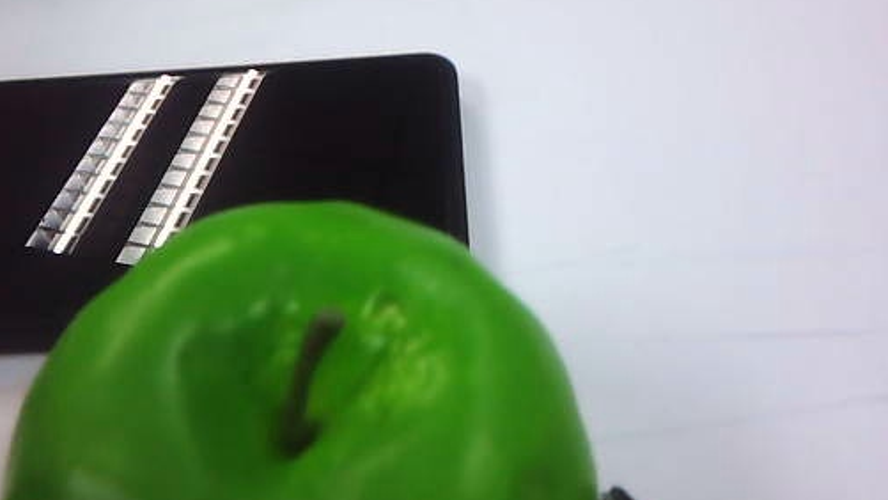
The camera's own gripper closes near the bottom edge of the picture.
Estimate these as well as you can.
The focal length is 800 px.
Gripper pointing at the black phone at (123, 194) with under 30 mm of offset from its axis? Reply YES or NO.
NO
What's the along-axis gap between the gripper tips and the black phone at (123, 194)?
100 mm
